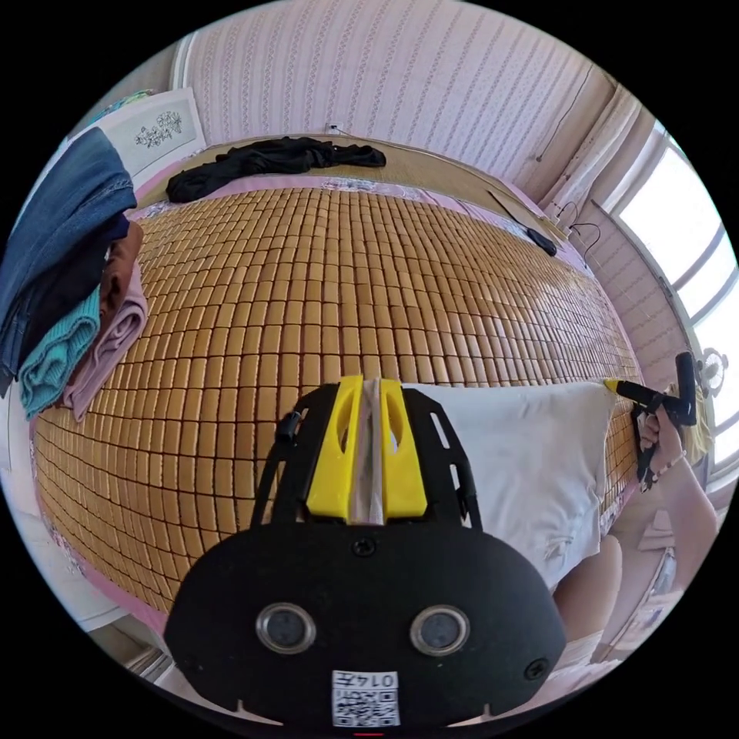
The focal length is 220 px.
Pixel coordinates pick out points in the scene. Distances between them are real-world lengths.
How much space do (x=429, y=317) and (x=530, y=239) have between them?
2.638ft

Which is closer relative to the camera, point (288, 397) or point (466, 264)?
point (288, 397)

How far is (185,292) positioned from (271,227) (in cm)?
22.3

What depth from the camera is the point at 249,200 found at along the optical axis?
1.334 ft

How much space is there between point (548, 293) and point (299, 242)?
0.690 metres

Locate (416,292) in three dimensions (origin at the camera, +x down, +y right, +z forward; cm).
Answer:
(-15.0, 7.9, 36.7)

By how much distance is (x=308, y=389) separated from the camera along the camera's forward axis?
0.263m

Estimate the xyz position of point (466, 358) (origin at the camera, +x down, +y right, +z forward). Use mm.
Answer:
(-30, 155, 337)

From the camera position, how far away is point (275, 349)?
0.271 m

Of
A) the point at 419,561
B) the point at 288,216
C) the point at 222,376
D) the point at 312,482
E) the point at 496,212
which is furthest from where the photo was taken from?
the point at 496,212

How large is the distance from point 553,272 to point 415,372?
76.7 centimetres

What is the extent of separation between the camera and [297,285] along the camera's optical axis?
316 mm

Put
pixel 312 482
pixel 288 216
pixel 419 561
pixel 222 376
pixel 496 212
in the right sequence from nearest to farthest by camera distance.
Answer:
pixel 419 561
pixel 312 482
pixel 222 376
pixel 288 216
pixel 496 212

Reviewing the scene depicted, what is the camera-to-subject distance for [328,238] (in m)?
0.383

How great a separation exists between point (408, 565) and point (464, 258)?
56.0 centimetres

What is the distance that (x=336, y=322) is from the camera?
1.005 ft

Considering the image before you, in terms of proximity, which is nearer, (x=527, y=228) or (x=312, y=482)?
(x=312, y=482)

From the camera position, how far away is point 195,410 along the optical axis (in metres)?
0.222

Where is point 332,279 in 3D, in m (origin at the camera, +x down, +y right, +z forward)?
(-0.161, -0.064, 0.337)

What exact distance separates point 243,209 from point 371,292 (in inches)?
16.69

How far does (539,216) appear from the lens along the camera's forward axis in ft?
2.956

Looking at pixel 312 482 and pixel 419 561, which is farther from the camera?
pixel 312 482

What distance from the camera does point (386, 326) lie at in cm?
32.4
